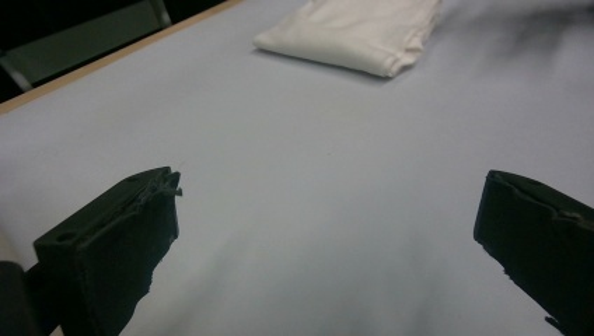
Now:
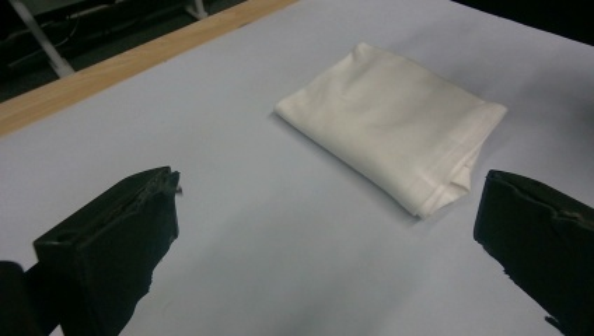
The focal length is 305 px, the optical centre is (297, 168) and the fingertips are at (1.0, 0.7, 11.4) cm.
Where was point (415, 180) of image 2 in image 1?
[375, 50]
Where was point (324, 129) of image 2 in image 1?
[296, 40]
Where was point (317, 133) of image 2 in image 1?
[291, 46]
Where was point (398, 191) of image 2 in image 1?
[362, 60]
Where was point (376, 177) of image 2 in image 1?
[344, 58]
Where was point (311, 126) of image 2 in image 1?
[286, 42]
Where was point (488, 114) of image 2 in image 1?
[427, 4]
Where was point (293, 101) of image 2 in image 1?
[269, 35]
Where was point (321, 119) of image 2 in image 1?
[292, 34]
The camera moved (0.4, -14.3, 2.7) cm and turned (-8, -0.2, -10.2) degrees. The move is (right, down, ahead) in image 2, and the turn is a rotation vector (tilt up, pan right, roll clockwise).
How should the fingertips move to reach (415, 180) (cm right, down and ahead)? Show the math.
Same point in image 1: (375, 50)
Lens distortion: small
Without the rotation = (375, 50) rotated by (8, 0.2, 10.2) degrees = (406, 15)
Disparity in y = 15 - 180 = -165 px
Pixels from centre = 15 - 168 = -153 px
Depth = (focal length * move down - pixels from centre * move ahead) / disparity = (305 * (-14.3) - (-153) * 2.7) / (-165) = (-4361.5 - (-413.1)) / (-165) = -3948.4 / (-165) = 23.9 cm
Right of the camera = (x - centre x) * depth / focal length = (415 - 297) * 23.9 / 305 = 9.2 cm
Down from the camera = (y - centre y) * depth / focal length = (180 - 168) * 23.9 / 305 = 0.9 cm
From the fingertips = (right, down, depth) - fingertips = (9.2, 0.9, 23.9) - (1.0, 0.7, 11.4) = (8.2, 0.2, 12.5) cm
Between the fingers? no
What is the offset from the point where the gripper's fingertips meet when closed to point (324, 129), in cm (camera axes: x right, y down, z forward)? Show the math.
Same point in image 1: (296, 40)
Lens distortion: small
Without the rotation = (296, 40) rotated by (8, 0.2, 10.2) degrees = (325, -11)
Disparity in y = -11 - 129 = -140 px
Pixels from centre = -11 - 168 = -179 px
Depth = (focal length * move down - pixels from centre * move ahead) / disparity = (305 * (-14.3) - (-179) * 2.7) / (-140) = (-4361.5 - (-483.3)) / (-140) = -3878.2 / (-140) = 27.7 cm
Right of the camera = (x - centre x) * depth / focal length = (324 - 297) * 27.7 / 305 = 2.5 cm
Down from the camera = (y - centre y) * depth / focal length = (129 - 168) * 27.7 / 305 = -3.5 cm
From the fingertips = (right, down, depth) - fingertips = (2.5, -3.5, 27.7) - (1.0, 0.7, 11.4) = (1.5, -4.2, 16.3) cm
Between the fingers? no
